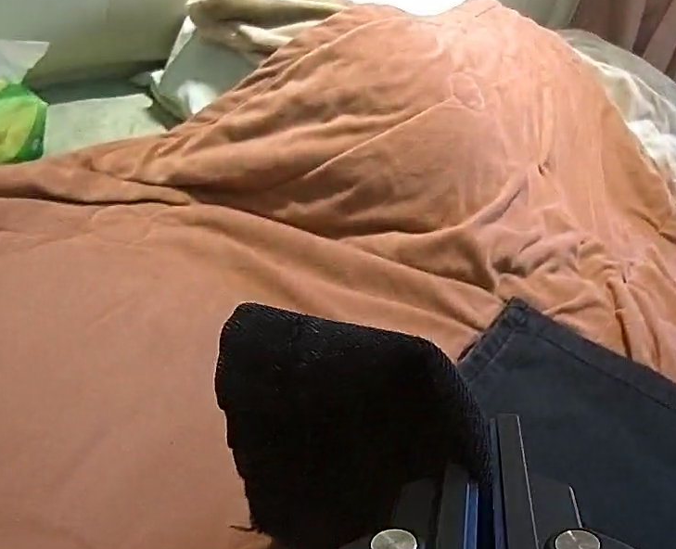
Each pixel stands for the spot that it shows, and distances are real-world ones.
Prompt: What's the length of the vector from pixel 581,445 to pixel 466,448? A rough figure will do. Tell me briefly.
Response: They're about 0.34 meters apart.

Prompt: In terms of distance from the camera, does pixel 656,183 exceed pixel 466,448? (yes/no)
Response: Yes.

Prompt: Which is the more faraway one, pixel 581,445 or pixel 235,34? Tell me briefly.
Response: It's pixel 235,34.

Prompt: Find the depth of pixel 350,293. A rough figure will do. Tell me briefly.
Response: 0.46 meters, roughly.

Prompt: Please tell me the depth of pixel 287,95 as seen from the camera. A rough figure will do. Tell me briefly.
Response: About 0.51 meters from the camera.

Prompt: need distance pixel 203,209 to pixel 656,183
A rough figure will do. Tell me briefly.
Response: Best guess: 0.65 meters.

